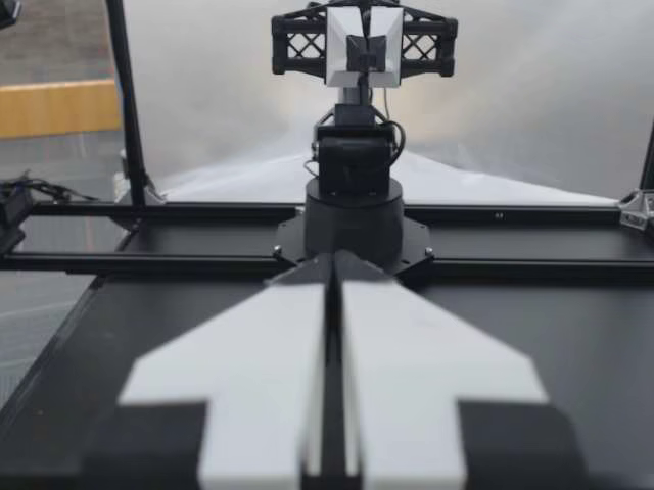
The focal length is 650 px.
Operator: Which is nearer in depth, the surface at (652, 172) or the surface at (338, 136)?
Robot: the surface at (338, 136)
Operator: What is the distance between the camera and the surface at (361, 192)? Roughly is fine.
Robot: ~61 centimetres
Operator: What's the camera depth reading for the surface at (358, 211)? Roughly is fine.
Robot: ~60 centimetres
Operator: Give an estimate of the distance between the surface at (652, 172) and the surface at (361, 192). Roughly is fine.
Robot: ~42 centimetres
